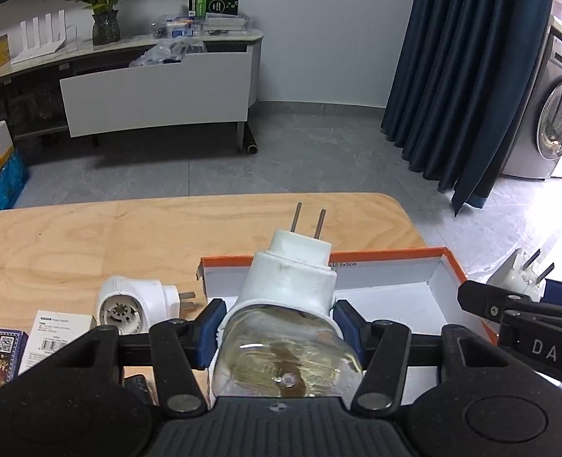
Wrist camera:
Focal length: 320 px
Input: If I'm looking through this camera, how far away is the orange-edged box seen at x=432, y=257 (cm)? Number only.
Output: 28.6
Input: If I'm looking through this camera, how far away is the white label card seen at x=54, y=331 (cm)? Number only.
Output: 20.0
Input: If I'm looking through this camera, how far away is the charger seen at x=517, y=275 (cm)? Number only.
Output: 14.2
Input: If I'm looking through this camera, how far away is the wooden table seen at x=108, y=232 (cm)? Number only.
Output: 32.5
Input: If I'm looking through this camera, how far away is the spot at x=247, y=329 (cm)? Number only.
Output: 11.7
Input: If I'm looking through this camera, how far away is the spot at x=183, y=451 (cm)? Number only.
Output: 4.4
